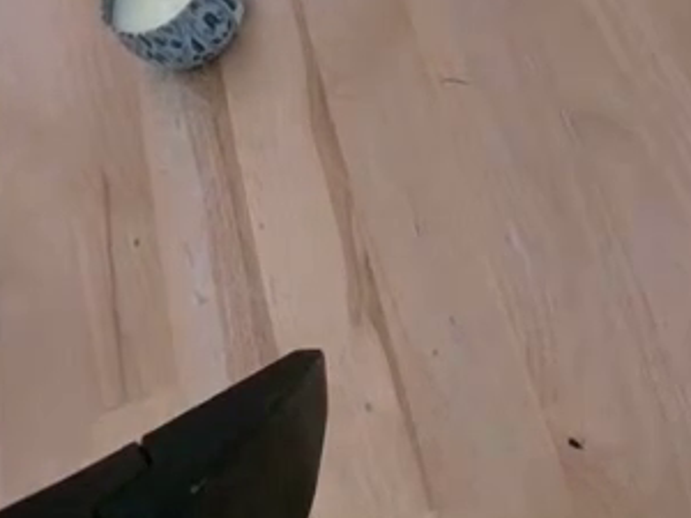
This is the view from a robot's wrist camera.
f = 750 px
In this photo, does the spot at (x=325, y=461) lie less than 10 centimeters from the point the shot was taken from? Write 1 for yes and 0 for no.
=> 0
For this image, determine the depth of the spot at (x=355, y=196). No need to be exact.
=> 31 centimeters
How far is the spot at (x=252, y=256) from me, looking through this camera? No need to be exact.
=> 33 centimeters
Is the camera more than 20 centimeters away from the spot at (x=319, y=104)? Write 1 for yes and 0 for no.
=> 1
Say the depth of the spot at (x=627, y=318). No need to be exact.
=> 25 centimeters
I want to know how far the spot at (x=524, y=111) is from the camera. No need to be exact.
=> 29 centimeters
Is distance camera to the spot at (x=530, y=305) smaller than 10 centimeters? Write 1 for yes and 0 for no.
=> 0
